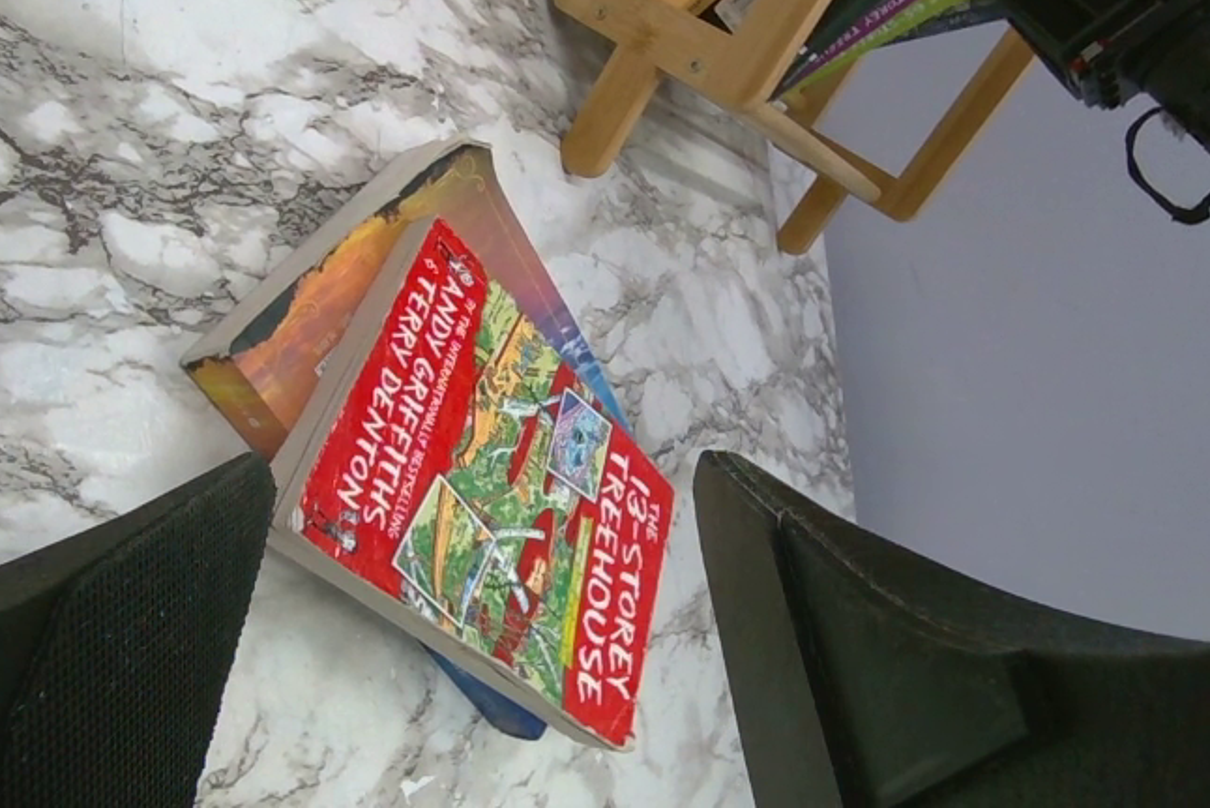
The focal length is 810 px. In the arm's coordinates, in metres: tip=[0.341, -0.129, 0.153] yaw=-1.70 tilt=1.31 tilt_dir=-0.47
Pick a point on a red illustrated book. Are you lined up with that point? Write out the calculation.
Red illustrated book: pixel (487, 490)
Spot straight below the gripper: (107, 515)
Error right in the picture: about 0.118 m
Error up in the picture: about 0.015 m
Picture right, in the arm's axes = (cos(yaw), sin(yaw)) = (cos(-1.70), sin(-1.70)) = (-0.129, -0.992)
Picture up, in the arm's axes = (-sin(yaw), cos(yaw)) = (0.992, -0.129)
Move = error right * picture right + error up * picture up = 0.118 * (-0.129, -0.992) + 0.015 * (0.992, -0.129) = (0.000, -0.119) m
Target = tip + move = (0.341, -0.129) + (0.000, -0.119) = (0.341, -0.248) m
Length of the move = sqrt(0.000^2 + (-0.119)^2) = 0.119 m
Lined up (within 0.02 m)? 0.119 >= 0.02, so no
